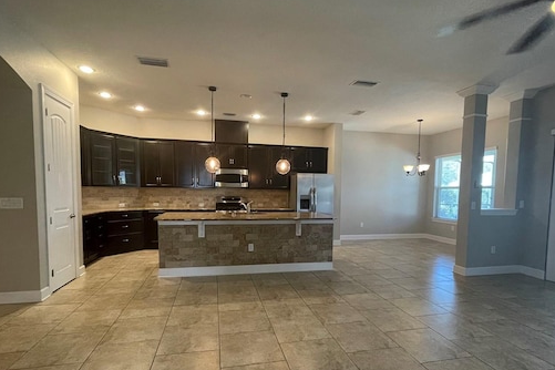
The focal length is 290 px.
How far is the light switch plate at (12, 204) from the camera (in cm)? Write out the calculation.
Edge pixels: (0, 203), (23, 203)
Actual size ≈ 27.8 cm
Apparent size = 23 − 0 = 23 px
Depth = focal length × actual size ÷ apparent size = 290 × 27.8 ÷ 23 = 350.5 cm
